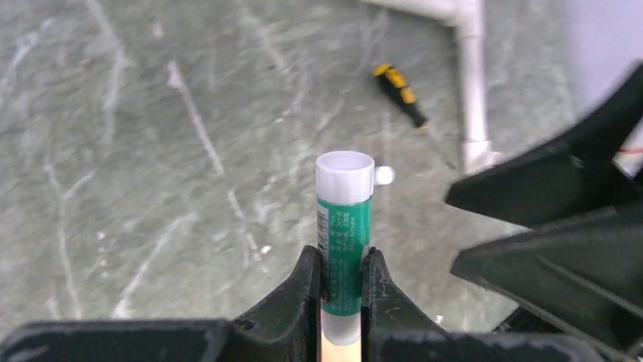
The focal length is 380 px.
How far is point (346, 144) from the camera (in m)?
0.395
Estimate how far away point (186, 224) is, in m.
0.313
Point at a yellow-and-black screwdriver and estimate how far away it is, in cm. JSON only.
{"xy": [394, 87], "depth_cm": 40.1}
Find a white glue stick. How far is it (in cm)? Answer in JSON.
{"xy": [343, 167], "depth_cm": 12.0}
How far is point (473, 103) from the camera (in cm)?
46.6
